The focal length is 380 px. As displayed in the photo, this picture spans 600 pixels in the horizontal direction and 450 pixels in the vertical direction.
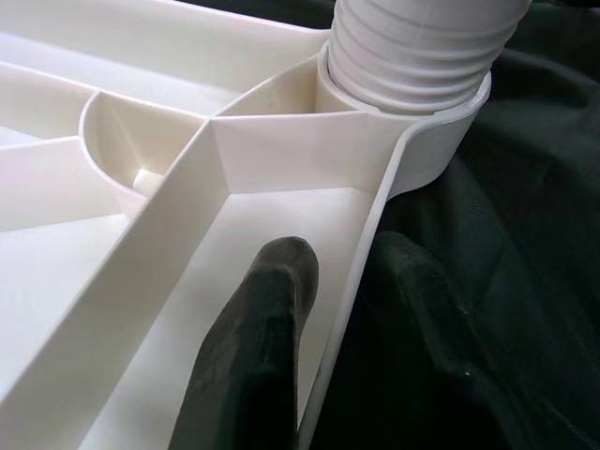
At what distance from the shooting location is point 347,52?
10.9 cm

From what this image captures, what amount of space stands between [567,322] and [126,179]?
0.159m

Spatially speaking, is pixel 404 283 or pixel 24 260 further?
pixel 24 260

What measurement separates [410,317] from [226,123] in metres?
0.092

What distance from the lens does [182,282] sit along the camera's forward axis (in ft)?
0.439

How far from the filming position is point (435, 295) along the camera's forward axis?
6.5 centimetres

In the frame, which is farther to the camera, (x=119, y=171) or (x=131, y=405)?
(x=119, y=171)

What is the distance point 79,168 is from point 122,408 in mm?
83

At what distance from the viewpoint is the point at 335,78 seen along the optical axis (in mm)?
127

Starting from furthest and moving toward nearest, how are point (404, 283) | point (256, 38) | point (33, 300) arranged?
1. point (256, 38)
2. point (33, 300)
3. point (404, 283)

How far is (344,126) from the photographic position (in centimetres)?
12.4

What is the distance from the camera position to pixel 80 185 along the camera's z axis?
138 mm

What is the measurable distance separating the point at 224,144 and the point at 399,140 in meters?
0.061

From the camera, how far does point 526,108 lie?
159 millimetres

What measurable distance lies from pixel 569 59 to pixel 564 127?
48 millimetres

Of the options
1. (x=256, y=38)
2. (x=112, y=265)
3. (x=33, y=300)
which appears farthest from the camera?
(x=256, y=38)

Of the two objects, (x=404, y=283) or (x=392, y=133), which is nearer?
(x=404, y=283)

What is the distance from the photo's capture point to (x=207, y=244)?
142mm

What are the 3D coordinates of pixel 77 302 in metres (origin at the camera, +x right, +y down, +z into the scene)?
(-0.056, 0.019, 0.091)

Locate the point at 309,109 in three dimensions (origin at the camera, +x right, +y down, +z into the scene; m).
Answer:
(0.002, -0.043, 0.141)

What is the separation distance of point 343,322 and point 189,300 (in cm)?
7.7

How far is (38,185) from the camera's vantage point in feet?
0.445

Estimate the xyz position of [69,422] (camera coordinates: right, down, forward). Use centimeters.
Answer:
(-6.3, 5.2, 9.9)
